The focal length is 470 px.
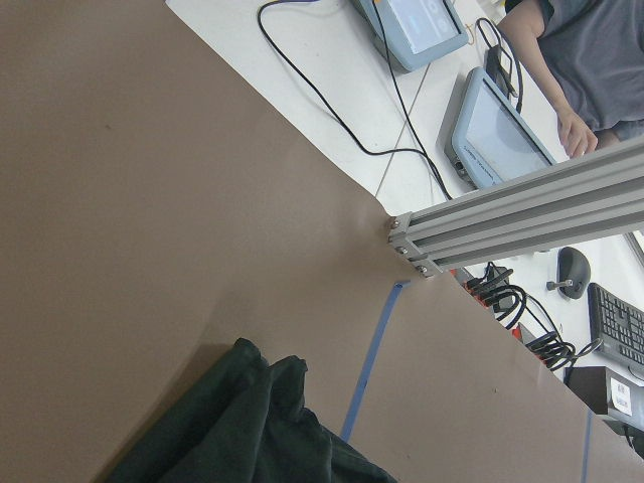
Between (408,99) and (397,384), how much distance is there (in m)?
0.459

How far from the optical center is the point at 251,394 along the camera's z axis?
329mm

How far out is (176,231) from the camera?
0.327 meters

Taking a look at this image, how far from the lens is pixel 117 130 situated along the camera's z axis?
316 millimetres

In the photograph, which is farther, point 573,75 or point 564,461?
point 573,75

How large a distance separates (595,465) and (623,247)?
0.741 meters

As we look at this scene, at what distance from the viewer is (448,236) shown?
0.421 m

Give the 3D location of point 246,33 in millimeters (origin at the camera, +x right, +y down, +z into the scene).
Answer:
(-89, -245, 545)

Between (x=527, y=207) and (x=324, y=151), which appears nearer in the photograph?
(x=527, y=207)

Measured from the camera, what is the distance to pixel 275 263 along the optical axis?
37.4 cm

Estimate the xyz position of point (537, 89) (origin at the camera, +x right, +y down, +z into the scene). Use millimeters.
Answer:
(482, -348, 1047)

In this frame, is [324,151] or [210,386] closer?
[210,386]

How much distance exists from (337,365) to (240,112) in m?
0.224

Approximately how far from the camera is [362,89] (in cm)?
65.5

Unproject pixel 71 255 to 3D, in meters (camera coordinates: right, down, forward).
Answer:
(-0.151, 0.007, 0.282)

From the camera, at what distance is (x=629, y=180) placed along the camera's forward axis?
1.031 feet

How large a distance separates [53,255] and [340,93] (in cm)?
44.6

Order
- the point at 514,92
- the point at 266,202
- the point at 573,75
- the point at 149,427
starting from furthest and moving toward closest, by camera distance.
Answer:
1. the point at 573,75
2. the point at 514,92
3. the point at 266,202
4. the point at 149,427

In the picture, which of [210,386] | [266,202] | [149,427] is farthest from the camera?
[266,202]

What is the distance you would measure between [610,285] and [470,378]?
76.2 centimetres

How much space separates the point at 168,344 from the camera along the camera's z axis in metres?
0.308

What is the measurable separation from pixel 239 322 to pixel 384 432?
170 mm

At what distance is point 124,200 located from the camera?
309 millimetres
